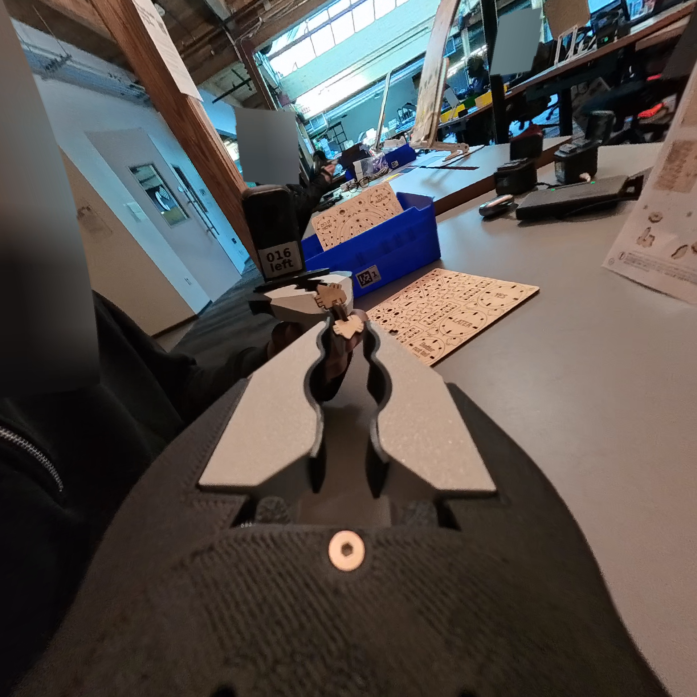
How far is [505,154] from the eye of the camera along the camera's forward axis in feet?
2.726

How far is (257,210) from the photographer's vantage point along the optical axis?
0.260m

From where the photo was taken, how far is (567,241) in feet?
1.292

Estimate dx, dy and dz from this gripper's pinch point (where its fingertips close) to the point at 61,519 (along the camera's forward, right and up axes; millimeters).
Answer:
(37, -186, -125)

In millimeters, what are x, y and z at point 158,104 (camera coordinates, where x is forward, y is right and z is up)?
(1531, -997, 1278)

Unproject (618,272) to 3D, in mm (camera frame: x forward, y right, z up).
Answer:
(302, 279, 78)

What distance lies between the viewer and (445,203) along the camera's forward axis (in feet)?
2.432

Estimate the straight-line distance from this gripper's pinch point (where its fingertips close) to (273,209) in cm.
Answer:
17.1

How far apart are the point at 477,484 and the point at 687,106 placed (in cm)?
38.6

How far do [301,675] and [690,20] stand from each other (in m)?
0.486

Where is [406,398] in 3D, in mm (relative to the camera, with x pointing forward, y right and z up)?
(87, 17, -15)

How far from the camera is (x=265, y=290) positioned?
0.257 m

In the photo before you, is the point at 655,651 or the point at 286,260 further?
the point at 286,260

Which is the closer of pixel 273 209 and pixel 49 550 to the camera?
pixel 49 550

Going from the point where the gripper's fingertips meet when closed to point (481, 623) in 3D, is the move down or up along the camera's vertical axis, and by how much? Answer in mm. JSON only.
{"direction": "down", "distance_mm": 54}

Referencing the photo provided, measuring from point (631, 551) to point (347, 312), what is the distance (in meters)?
0.188

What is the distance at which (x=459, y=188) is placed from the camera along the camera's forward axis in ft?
2.435

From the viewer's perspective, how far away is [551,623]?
1.66 inches

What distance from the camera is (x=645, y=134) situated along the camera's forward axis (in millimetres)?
2176

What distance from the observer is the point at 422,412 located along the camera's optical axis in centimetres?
8.2

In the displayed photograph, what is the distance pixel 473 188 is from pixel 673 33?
1623 millimetres

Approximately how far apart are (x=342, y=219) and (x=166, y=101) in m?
1.606

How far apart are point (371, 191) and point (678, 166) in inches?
19.36

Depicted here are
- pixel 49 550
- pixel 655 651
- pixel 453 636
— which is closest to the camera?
pixel 453 636

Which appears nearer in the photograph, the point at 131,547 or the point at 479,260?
the point at 131,547

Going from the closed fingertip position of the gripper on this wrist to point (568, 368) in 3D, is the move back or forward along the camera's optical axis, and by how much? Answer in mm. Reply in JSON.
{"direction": "forward", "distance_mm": 90}

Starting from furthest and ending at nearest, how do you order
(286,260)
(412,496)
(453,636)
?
(286,260), (412,496), (453,636)
